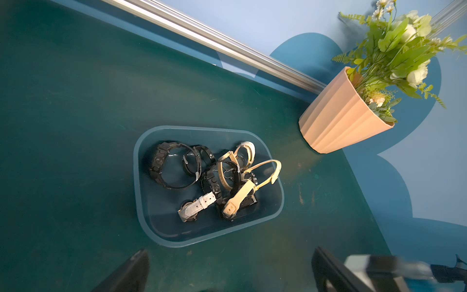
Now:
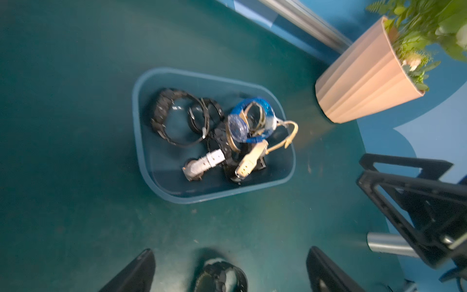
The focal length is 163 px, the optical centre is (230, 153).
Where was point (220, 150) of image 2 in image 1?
[211, 192]
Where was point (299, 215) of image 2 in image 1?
[295, 250]
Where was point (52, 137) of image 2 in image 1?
[61, 191]
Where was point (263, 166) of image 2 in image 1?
[254, 201]
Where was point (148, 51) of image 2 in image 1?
[149, 108]
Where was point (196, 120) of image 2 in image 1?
[190, 165]
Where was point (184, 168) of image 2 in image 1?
[179, 210]
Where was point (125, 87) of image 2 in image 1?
[128, 141]
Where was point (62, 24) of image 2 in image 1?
[79, 95]
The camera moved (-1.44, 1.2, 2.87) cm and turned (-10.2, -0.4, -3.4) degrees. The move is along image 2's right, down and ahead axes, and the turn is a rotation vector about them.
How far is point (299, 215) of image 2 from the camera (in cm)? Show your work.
In image 1: (295, 250)
Lens distortion: small, but non-square pixels can throw off triangulation
Depth ≈ 34.2 cm
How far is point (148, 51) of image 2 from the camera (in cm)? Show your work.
In image 1: (149, 108)
Lens distortion: small, but non-square pixels can throw off triangulation
Depth ≈ 26.7 cm
